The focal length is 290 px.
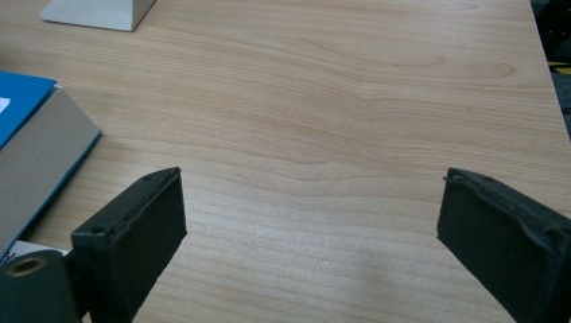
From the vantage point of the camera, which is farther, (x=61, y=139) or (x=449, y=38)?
(x=449, y=38)

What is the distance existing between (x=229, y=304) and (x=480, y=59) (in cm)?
20.8

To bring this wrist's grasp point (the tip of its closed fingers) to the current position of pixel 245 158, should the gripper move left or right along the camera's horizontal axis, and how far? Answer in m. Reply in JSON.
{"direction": "left", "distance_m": 0.030}

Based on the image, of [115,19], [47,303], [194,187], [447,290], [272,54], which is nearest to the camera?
[47,303]

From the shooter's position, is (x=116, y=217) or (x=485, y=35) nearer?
(x=116, y=217)

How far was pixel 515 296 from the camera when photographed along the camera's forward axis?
64mm

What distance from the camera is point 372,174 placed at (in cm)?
15.3

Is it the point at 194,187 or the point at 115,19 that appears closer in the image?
the point at 194,187

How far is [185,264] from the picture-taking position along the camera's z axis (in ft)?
0.444

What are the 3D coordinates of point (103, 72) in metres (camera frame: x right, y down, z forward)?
(-0.124, -0.061, 0.198)

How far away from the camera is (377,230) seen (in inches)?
5.47

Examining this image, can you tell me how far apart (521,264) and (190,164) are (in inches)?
5.65

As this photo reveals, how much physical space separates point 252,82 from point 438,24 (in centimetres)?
14.0

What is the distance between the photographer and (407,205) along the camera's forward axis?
14.4 cm

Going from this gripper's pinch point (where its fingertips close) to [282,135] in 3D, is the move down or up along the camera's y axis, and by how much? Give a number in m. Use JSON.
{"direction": "up", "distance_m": 0.021}

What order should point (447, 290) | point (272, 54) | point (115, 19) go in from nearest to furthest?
point (447, 290), point (272, 54), point (115, 19)

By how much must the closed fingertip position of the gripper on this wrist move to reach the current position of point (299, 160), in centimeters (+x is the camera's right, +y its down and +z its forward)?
(-0.1, -0.7, 4.7)

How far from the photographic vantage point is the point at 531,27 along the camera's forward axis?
0.664 ft

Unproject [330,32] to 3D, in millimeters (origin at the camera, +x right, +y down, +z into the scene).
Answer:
(32, -91, 207)

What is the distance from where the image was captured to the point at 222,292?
0.129 meters

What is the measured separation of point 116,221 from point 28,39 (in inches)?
9.60

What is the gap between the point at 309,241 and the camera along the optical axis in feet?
0.453

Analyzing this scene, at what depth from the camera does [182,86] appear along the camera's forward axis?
0.617 ft

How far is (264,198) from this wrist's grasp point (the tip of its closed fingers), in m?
0.043

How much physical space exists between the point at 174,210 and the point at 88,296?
28 millimetres

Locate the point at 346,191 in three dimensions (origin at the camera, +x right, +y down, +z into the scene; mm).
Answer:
(31, 16, 149)

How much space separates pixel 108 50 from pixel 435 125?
22.4 centimetres
